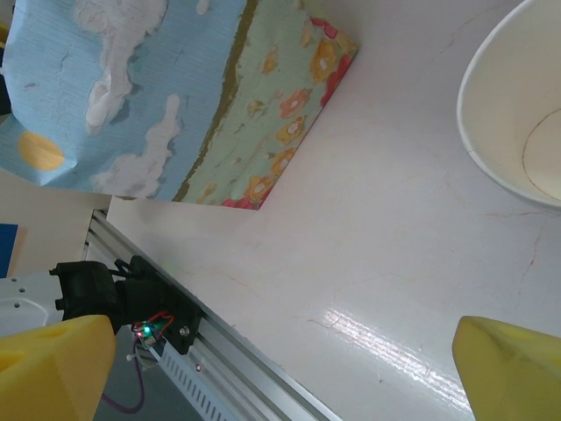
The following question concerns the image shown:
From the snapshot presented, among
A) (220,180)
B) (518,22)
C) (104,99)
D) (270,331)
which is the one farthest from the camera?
(270,331)

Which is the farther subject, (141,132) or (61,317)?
(61,317)

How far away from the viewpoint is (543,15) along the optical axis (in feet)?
0.44

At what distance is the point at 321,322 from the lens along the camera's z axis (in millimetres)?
343

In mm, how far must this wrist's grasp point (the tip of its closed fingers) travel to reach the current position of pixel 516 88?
163

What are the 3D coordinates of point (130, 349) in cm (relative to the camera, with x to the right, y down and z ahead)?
(-24.7, 23.1, 56.8)

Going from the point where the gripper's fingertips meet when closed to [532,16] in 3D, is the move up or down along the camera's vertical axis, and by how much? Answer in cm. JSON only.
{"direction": "up", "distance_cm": 11.0}

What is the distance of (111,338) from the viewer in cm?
9.6

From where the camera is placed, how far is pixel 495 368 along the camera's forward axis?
0.08 m

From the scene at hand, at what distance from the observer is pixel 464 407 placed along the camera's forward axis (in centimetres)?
25.4

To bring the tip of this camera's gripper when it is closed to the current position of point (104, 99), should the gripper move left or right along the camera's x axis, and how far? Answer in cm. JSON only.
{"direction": "left", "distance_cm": 11.6}

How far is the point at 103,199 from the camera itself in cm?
73.2

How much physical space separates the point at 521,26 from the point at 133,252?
0.60m

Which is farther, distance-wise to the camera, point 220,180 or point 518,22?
point 220,180

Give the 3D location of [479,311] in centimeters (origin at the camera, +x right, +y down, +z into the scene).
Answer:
(15.0, 7.6, 25.6)

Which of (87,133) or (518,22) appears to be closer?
(518,22)

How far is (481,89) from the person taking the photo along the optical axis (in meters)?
0.15

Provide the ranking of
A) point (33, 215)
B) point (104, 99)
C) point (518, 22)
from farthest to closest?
point (33, 215) > point (104, 99) > point (518, 22)

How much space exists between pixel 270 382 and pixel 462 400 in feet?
0.64

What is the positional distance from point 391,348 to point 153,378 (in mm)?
387

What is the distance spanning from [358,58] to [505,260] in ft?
0.76

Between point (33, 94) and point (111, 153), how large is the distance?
60 mm

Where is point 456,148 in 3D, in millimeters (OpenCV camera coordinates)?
(145, -50, 279)

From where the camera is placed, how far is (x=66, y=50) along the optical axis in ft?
0.66

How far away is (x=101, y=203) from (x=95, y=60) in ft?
1.93

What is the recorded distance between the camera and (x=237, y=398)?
0.40 m

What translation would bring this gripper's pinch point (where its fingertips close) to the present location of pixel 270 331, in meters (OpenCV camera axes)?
(-0.011, 0.102, 0.290)
